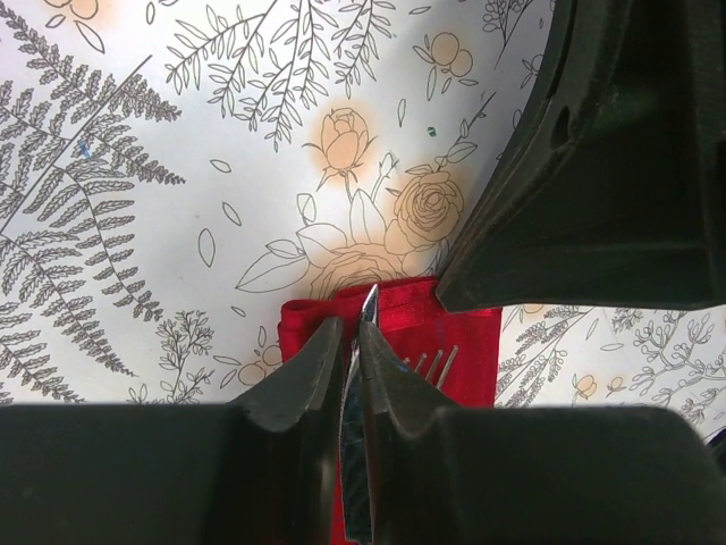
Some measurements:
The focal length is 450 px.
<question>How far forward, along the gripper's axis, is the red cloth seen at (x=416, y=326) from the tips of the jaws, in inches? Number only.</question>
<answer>0.3</answer>
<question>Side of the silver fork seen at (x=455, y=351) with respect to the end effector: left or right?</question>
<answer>right</answer>
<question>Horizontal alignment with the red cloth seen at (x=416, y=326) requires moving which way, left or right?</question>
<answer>right</answer>
